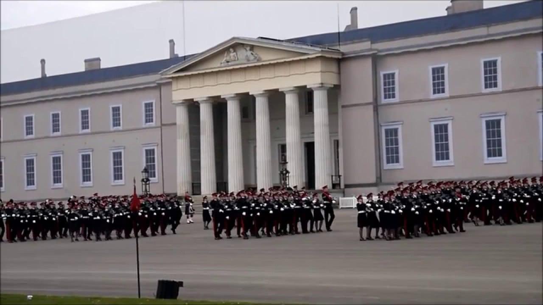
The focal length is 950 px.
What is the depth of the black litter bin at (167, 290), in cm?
1406.2
